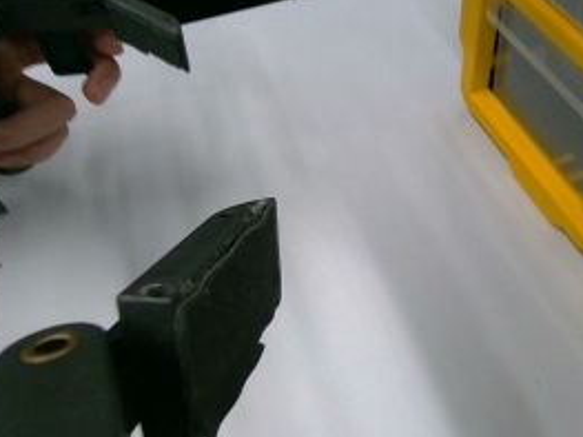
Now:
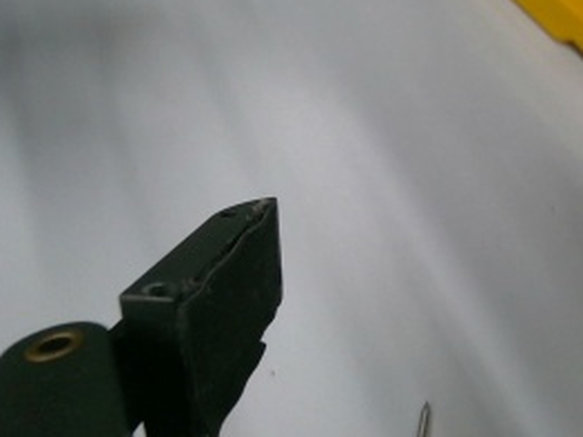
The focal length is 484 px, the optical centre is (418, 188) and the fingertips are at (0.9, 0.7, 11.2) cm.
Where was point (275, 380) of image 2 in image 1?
out of view
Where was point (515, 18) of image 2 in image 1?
[519, 198]
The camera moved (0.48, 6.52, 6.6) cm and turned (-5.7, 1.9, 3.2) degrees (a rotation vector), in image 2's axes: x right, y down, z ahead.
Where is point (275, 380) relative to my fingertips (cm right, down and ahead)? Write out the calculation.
Same point in image 1: out of view, so can't triangulate
Estimated depth ~ 17.2 cm
Right of the camera = (x - centre x) * depth / focal length = (275 - 418) * 17.2 / 484 = -5.1 cm
Down from the camera = (y - centre y) * depth / focal length = (380 - 188) * 17.2 / 484 = 6.8 cm
Offset = (right, down, depth) - fingertips = (-5.1, 6.8, 17.2) - (0.9, 0.7, 11.2) = (-6.0, 6.1, 6.0) cm
Is that point where the fingertips would close? no
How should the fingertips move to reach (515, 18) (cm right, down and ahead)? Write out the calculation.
Same point in image 1: (519, 198)
Lens distortion: small
Without the rotation = (519, 198) rotated by (5.7, -1.9, -3.2) degrees = (502, 145)
Shift in y = 145 - 18 = 127 px
Pixels from centre = 145 - 188 = -43 px
Depth = (focal length * move down - pixels from centre * move ahead) / shift = (484 * 6.52 - (-43) * 6.6) / 127 = (3155.68 - (-283.8)) / 127 = 3439.48 / 127 = 27.1 cm
Right of the camera = (x - centre x) * depth / focal length = (515 - 418) * 27.1 / 484 = 5.4 cm
Down from the camera = (y - centre y) * depth / focal length = (18 - 188) * 27.1 / 484 = -9.5 cm
Offset = (right, down, depth) - fingertips = (5.4, -9.5, 27.1) - (0.9, 0.7, 11.2) = (4.5, -10.2, 15.9) cm
Is that point where the fingertips would close? no
